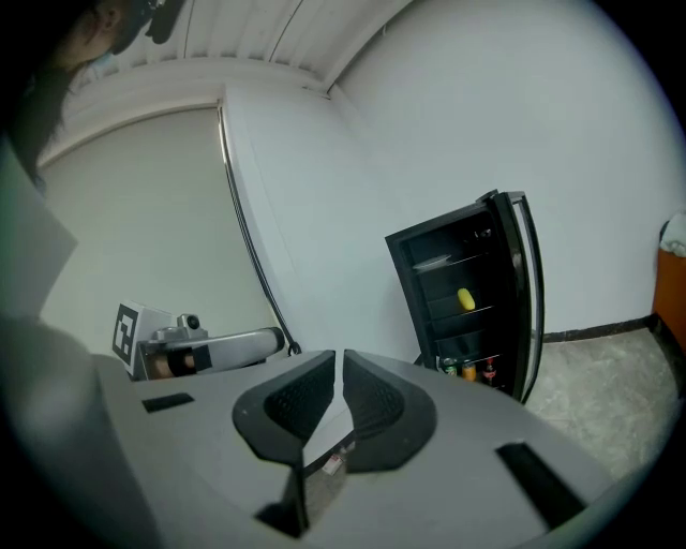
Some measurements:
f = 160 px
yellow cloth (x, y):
not in this picture
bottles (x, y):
(468,370)
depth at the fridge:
54.4 cm
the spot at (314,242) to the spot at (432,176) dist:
92.8 cm
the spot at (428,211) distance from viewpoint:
105.9 cm
